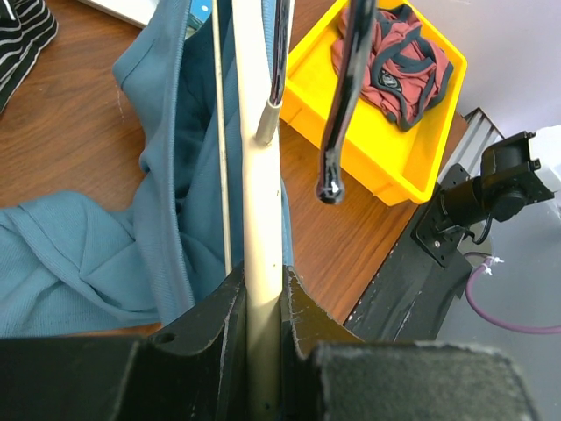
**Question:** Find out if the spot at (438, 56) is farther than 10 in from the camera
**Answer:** yes

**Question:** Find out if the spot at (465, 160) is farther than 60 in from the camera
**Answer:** no

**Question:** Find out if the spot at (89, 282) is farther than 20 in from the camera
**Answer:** no

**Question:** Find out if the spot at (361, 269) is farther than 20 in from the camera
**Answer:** no

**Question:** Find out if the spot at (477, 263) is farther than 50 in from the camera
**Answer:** no

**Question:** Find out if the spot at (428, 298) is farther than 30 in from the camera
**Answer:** no

